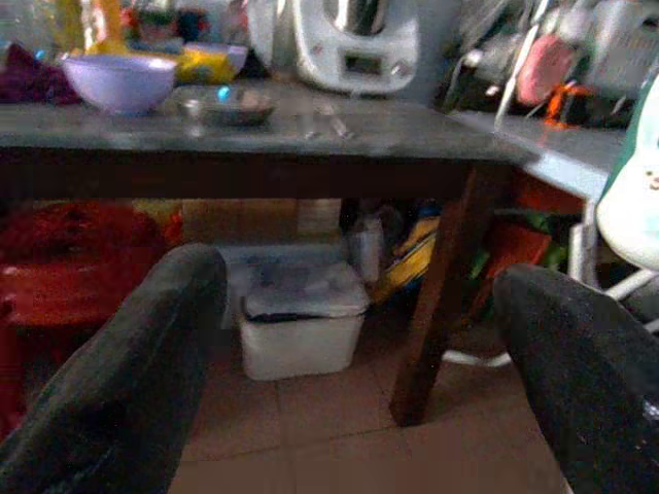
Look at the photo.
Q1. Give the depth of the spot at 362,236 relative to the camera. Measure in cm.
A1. In camera coordinates, the spot at 362,236 has a depth of 114.4 centimetres.

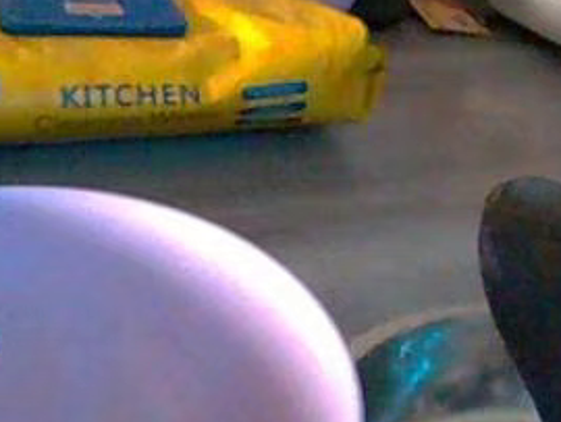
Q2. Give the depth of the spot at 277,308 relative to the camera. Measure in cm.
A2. In camera coordinates, the spot at 277,308 has a depth of 20.7 centimetres.

